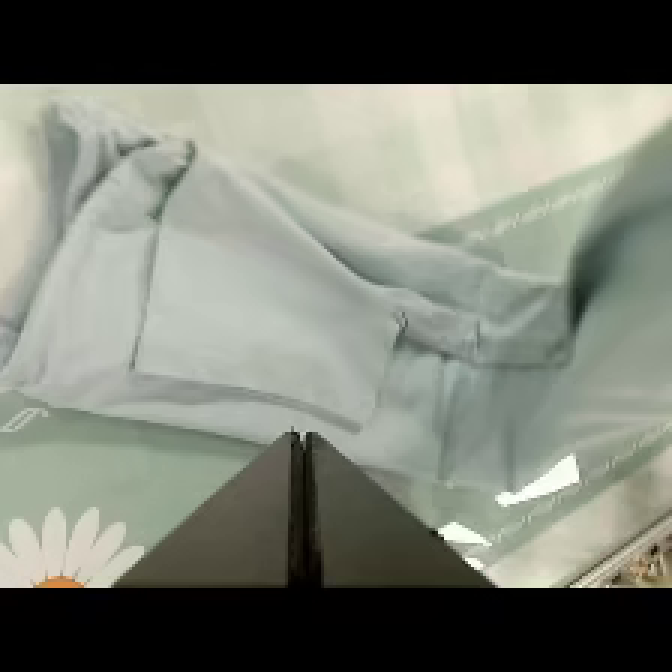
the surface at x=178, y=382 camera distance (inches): 18
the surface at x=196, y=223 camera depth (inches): 18
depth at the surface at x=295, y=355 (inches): 19
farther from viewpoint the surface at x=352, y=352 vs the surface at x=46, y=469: surface at x=352, y=352
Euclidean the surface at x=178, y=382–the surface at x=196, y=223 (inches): 4
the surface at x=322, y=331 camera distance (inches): 20
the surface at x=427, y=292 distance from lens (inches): 21
